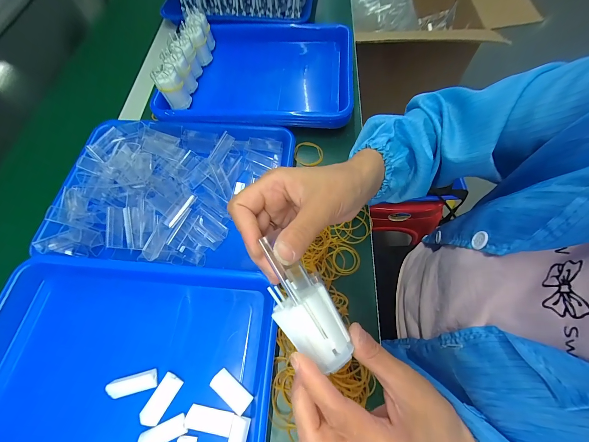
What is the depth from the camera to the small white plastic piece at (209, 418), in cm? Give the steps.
Edges: (185, 415), (231, 425)
Actual size across the line of sight ≈ 4.8 cm
Size in the image = √((231 − 185)² + (425 − 415)²) = 47 px
Focal length ≈ 260 px
Depth = focal length × actual size / size in the image = 260 × 4.8 / 47 = 26.6 cm
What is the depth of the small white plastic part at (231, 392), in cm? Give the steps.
Edges: (215, 375), (247, 408)
Actual size across the line of sight ≈ 4.9 cm
Size in the image = √((247 − 215)² + (408 − 375)²) = 46 px
Depth = focal length × actual size / size in the image = 260 × 4.9 / 46 = 27.7 cm
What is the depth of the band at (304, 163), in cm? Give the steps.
Edges: (294, 154), (323, 154)
Actual size across the line of sight ≈ 4.8 cm
Size in the image = 323 − 294 = 29 px
Depth = focal length × actual size / size in the image = 260 × 4.8 / 29 = 43.0 cm
